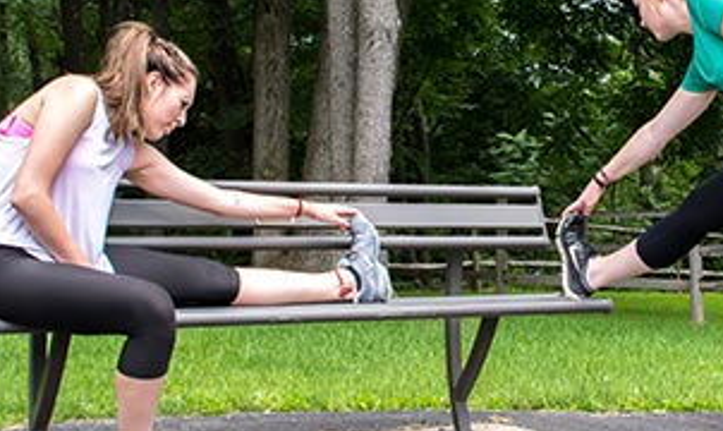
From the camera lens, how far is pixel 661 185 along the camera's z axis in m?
25.6

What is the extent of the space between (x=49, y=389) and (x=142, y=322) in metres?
0.65

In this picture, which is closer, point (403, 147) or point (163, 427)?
point (163, 427)

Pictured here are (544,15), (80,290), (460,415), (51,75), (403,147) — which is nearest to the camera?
(80,290)

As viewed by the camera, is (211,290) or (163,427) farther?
(163,427)

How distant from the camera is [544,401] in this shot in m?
6.55

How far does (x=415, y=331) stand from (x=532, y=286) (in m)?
9.19

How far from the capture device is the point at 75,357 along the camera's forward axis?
26.7 ft

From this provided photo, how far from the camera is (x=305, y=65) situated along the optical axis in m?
18.9

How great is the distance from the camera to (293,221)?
5.03 metres

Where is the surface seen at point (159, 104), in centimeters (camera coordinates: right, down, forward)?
(-61, -34, 436)

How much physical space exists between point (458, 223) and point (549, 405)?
141cm

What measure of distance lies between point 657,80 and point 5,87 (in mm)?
12605

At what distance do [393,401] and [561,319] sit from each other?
20.0ft

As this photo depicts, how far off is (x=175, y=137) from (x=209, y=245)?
1501 centimetres

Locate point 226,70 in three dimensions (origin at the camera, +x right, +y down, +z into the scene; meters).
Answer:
(-1.87, -2.01, 19.90)

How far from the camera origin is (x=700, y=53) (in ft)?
14.8

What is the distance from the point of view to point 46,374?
15.0ft

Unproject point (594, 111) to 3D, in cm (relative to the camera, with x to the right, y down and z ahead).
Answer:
(334, -149, 2014)

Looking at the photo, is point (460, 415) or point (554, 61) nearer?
point (460, 415)

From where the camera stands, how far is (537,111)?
21.4m

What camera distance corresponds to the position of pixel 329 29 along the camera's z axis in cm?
1250

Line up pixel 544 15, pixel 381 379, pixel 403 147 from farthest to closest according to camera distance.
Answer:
pixel 403 147 → pixel 544 15 → pixel 381 379
